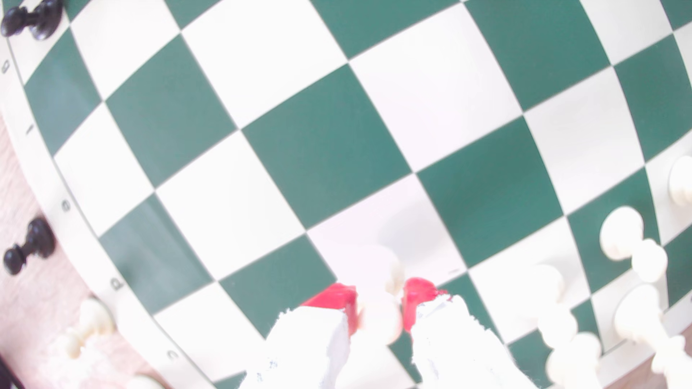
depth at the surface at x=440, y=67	0.117 m.
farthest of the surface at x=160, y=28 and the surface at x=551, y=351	The surface at x=551, y=351.
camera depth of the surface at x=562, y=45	0.113 m.
